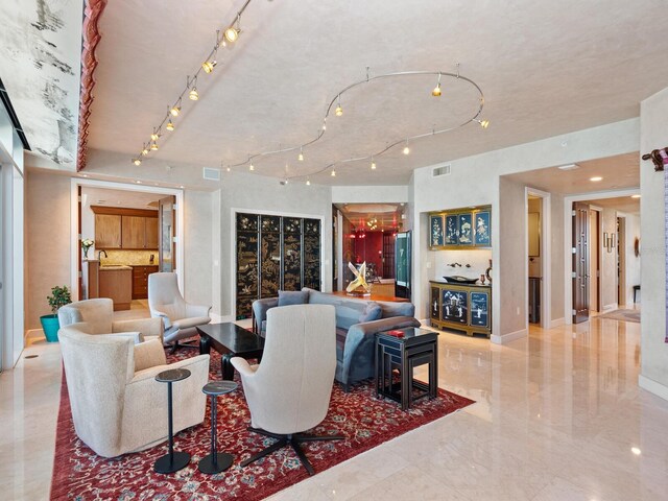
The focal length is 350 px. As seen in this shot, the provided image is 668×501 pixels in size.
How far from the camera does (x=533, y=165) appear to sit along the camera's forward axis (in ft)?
17.0

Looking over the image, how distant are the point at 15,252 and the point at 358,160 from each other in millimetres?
5173

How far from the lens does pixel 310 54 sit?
293cm

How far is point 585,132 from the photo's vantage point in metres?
4.65

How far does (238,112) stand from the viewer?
163 inches

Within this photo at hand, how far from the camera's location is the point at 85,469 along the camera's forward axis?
7.69 feet

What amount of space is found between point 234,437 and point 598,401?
3.40 m

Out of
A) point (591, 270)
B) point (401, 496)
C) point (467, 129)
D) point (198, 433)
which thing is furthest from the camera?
point (591, 270)

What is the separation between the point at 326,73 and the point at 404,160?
3.29 m

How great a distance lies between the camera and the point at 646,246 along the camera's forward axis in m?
3.76

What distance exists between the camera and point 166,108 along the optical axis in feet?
13.1

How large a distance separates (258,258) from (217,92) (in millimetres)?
4302

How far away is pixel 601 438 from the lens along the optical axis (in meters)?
2.73

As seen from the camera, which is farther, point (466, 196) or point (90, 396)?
point (466, 196)

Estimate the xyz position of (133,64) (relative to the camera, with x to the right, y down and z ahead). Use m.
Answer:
(-1.75, -1.62, 3.07)

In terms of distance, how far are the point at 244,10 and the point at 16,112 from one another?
2776 mm

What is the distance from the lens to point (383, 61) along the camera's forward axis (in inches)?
119

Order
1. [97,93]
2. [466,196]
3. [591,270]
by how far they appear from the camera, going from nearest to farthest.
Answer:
[97,93]
[466,196]
[591,270]

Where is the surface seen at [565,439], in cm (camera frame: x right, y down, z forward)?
(178, 146, 271)

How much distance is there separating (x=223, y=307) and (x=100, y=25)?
533cm

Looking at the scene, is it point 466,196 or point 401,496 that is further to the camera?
point 466,196

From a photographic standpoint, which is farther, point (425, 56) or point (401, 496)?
point (425, 56)

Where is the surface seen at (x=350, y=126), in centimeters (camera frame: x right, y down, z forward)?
(21, -162, 462)
